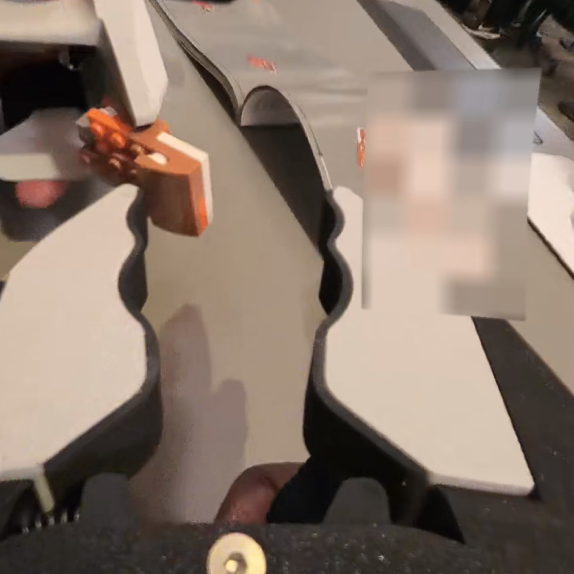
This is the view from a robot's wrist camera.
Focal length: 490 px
[request] Depth-wise, which is further back, point (192, 98) or point (564, 239)?
A: point (192, 98) B: point (564, 239)
[reply] B
[request] Work out how far point (278, 38) is from the camera's viewpoint.
A: 38.8 cm B: 68.5 cm C: 22.0 cm
[reply] A
[request] Point (50, 288) and point (564, 239): distance?
A: 41.3 cm B: 87.2 cm C: 9.3 cm D: 19.6 cm
[reply] A
